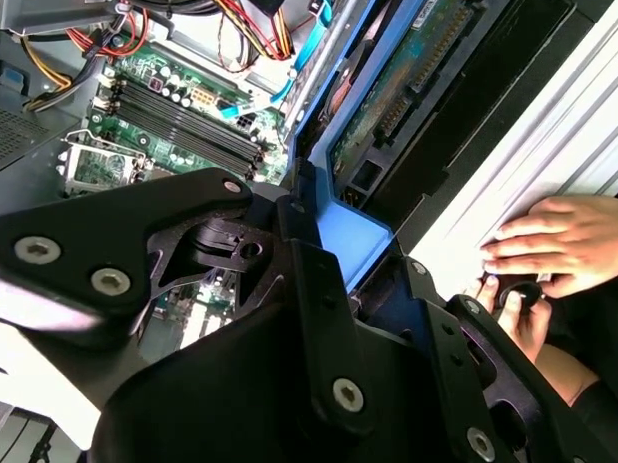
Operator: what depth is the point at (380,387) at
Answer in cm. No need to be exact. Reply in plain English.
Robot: Along the camera's viewing axis, the point at (380,387) is 8 cm out.
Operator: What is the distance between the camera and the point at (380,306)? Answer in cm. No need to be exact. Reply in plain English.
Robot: The camera is separated from the point at (380,306) by 13 cm.
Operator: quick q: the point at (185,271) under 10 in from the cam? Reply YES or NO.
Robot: YES
